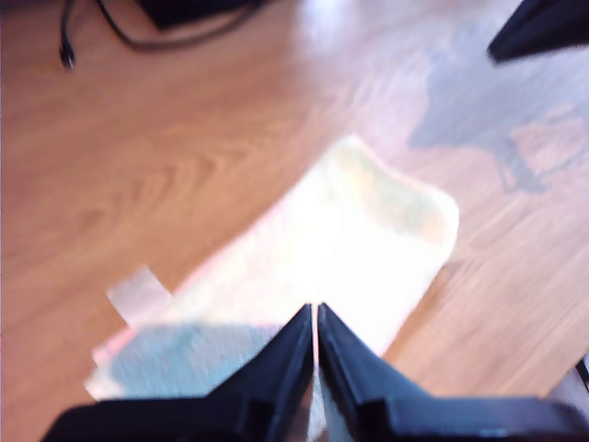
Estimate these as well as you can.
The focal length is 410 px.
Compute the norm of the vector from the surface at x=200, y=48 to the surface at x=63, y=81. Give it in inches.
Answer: 5.0
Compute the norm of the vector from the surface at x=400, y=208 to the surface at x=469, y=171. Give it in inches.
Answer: 3.1
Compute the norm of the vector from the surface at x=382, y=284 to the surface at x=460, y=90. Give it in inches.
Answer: 9.4
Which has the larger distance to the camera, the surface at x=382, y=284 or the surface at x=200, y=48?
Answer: surface at x=200, y=48
